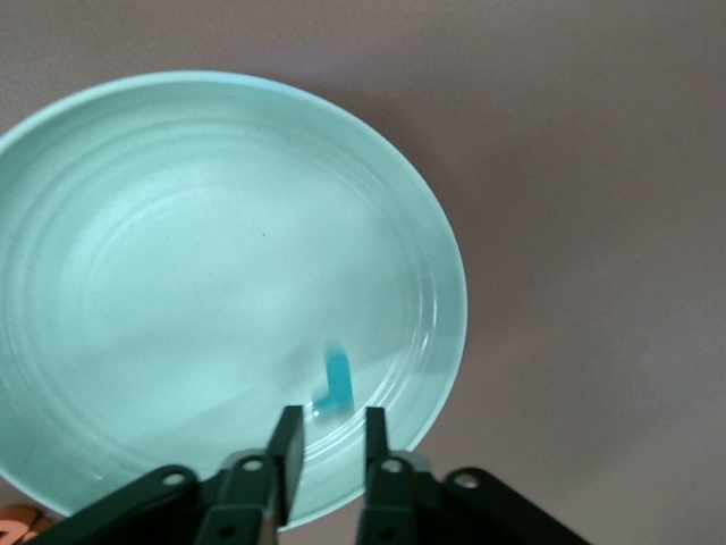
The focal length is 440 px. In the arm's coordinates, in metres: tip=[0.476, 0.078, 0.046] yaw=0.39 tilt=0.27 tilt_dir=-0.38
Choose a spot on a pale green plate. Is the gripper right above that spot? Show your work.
Pale green plate: at (208, 227)
Going straight down, the gripper lands at: (323, 374)
Gap right in the picture ≈ -0.044 m
Gap up in the picture ≈ 0.072 m
Picture right, in the arm's axes = (cos(yaw), sin(yaw)) = (cos(0.39), sin(0.39)) = (0.925, 0.380)
Picture up, in the arm's axes = (-sin(yaw), cos(yaw)) = (-0.380, 0.925)
Move = gap right × picture right + gap up × picture up = -0.044 × (0.925, 0.380) + 0.072 × (-0.380, 0.925) = (-0.068, 0.050) m
Goal = tip + move = (0.476, 0.078) + (-0.068, 0.050) = (0.408, 0.128) m
Length of the move = √((-0.068)² + 0.050²) = 0.084 m
Lined up (within 0.02 m)? 0.084 ≥ 0.02, so no
